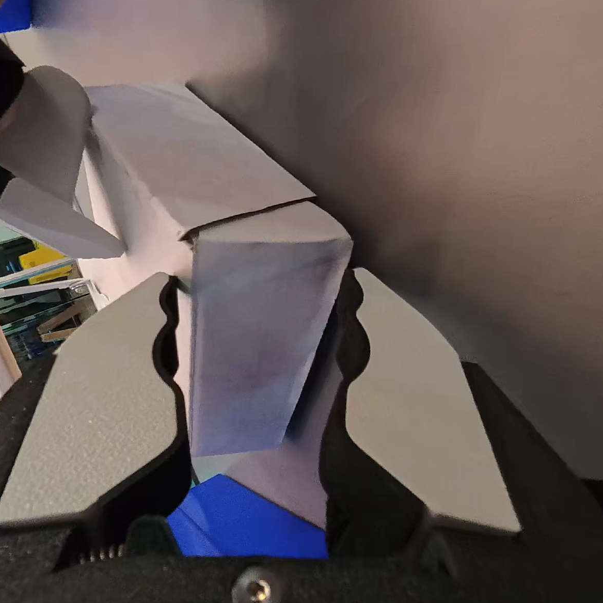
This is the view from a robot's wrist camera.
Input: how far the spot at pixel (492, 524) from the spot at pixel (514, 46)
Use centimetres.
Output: 9.3 cm
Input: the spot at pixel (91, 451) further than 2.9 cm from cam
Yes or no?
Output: yes
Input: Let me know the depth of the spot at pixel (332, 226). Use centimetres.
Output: 13.5 cm
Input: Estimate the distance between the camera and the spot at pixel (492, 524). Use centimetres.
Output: 6.4 cm
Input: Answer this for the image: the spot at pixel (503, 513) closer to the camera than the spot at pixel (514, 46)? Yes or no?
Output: yes
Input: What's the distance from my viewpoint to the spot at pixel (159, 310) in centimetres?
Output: 10.3 cm
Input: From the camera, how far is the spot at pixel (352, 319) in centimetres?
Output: 10.5 cm
